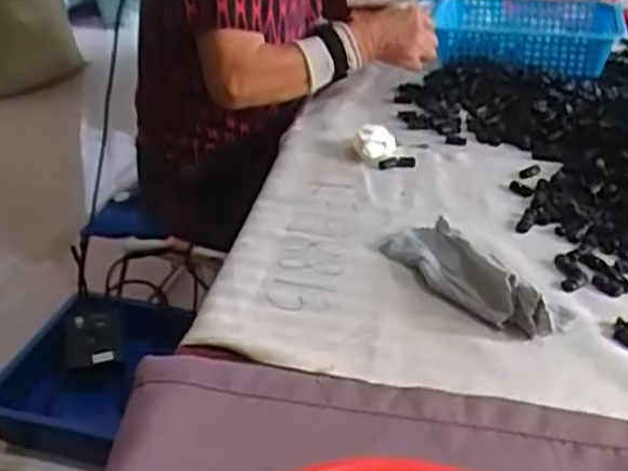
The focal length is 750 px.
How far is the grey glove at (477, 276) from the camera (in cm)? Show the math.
Endpoints: (405, 229), (548, 334)
Physical span ≈ 15.6 cm
Span in pixels = √((548 - 405)² + (334 - 229)²) = 177 px
Distance = focal length · physical span / span in pixels = 750 · 15.6 / 177 = 66.1 cm
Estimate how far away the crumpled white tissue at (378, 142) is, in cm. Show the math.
Endpoints: (353, 144), (396, 144)
Physical span ≈ 5.2 cm
Span in pixels = 396 - 353 = 43 px
Distance = focal length · physical span / span in pixels = 750 · 5.2 / 43 = 90.7 cm
